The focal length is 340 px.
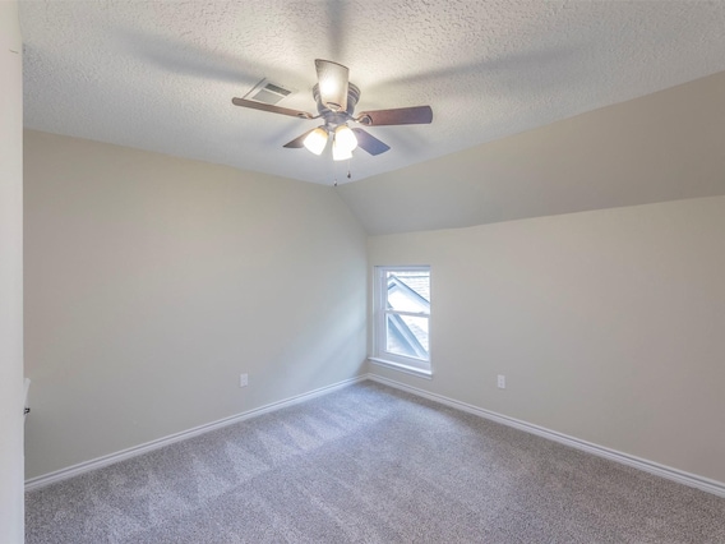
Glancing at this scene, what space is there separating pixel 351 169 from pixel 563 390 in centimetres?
262

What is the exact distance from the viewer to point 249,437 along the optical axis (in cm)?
286

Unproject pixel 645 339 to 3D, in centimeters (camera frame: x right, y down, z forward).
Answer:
(202, 48, 236)

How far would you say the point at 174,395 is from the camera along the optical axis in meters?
2.79

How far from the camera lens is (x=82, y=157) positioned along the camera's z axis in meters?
2.38

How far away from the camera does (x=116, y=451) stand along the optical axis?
2.53 metres

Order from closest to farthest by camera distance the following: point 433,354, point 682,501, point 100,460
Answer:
1. point 682,501
2. point 100,460
3. point 433,354

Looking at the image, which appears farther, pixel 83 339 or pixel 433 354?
pixel 433 354

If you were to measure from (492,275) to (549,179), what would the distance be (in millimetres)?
992

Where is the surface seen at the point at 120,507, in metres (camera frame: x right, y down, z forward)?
(-1.45, 1.42, 2.05)

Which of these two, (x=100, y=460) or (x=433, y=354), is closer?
(x=100, y=460)

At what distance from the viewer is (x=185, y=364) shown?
9.36 feet

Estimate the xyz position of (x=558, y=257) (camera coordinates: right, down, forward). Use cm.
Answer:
(164, -12, 277)

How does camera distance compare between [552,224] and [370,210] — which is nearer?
[552,224]

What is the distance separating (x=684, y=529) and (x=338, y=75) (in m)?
2.92

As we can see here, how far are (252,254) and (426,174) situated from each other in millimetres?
1806

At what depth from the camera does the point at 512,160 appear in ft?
8.38

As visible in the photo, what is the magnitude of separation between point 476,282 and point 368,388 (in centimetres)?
179

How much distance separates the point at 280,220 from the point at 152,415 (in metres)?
2.00

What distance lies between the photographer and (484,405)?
10.5 ft

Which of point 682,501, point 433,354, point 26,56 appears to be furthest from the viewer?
point 433,354

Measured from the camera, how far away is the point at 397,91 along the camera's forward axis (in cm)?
177

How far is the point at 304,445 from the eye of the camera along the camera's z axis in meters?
2.74
